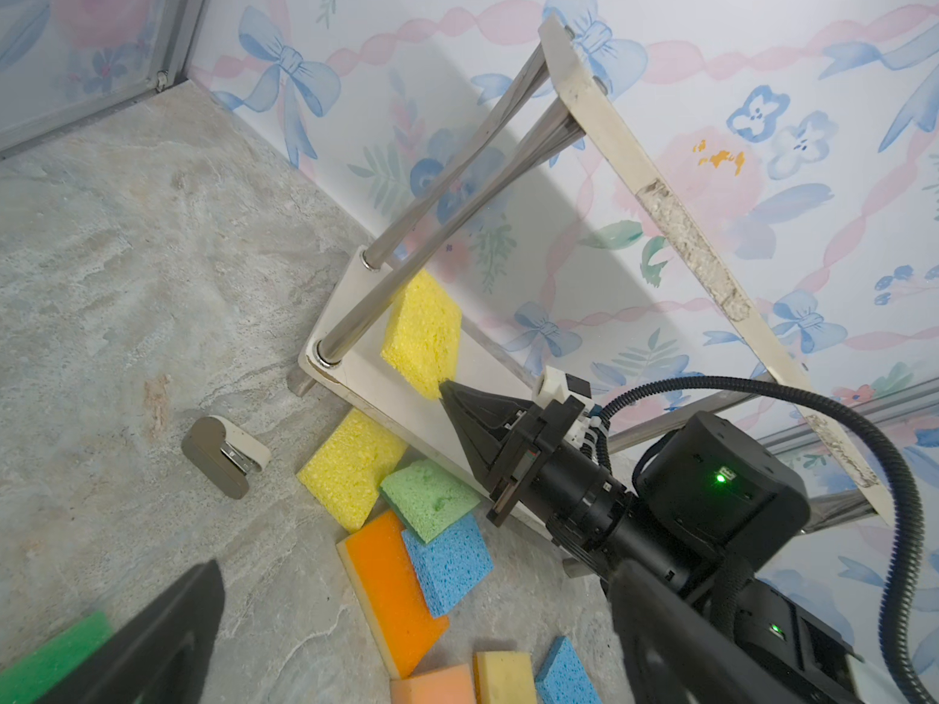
in-plane offset from the tool axis to the orange sponge near (x=407, y=632):
0.5 centimeters left and 28.0 centimeters down
gripper tip distance to the pale yellow sponge near (x=346, y=469):
31.6 centimeters
forward gripper travel left to the orange sponge near (x=407, y=632):
15.5 centimeters
side offset from the fingertips to the blue sponge near (x=451, y=562):
3.9 centimeters right
the blue sponge near (x=451, y=562) offset from the gripper tips along pointing direction:
21.6 centimeters
the light green sponge near (x=431, y=499) horizontal offset from tool tip:
2.0 centimeters right
